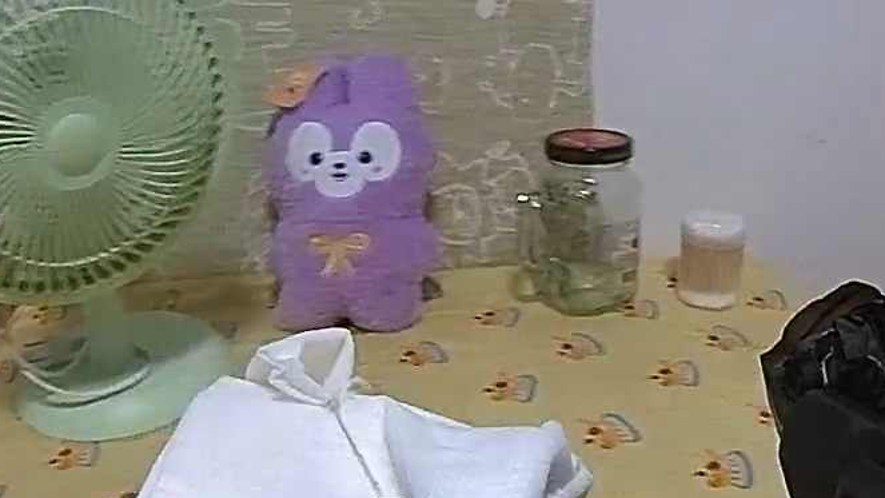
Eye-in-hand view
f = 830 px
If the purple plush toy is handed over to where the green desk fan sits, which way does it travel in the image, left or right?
left
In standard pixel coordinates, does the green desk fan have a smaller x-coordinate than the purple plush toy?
yes
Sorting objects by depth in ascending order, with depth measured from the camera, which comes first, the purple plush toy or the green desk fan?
the green desk fan
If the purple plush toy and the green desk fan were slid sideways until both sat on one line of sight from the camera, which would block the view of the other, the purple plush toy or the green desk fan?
the green desk fan
